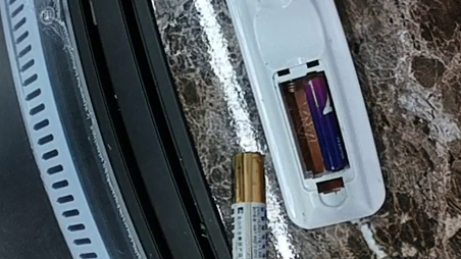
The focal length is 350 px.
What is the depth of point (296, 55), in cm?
15.2
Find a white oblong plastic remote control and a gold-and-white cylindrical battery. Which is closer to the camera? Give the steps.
White oblong plastic remote control: at (290, 35), depth ≈ 15.2 cm
Gold-and-white cylindrical battery: at (251, 217), depth ≈ 9.2 cm
Comparison: 9.2 < 15.2
Closer: gold-and-white cylindrical battery
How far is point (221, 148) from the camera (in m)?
0.186
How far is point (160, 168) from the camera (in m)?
0.195
